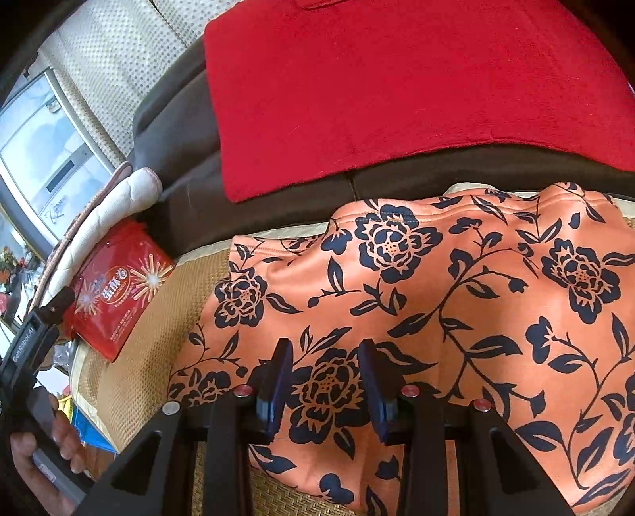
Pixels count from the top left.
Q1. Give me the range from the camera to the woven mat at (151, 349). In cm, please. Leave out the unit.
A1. 33.9

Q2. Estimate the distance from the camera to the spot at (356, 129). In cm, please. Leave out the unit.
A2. 28.6

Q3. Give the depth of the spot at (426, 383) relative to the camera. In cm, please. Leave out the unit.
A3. 11.3

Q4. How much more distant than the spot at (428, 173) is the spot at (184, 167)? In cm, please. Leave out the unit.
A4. 20.5

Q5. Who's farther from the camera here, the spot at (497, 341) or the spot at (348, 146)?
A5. spot at (348, 146)

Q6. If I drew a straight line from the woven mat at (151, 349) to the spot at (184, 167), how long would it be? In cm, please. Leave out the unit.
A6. 42.0

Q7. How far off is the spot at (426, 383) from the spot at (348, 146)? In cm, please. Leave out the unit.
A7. 30.4

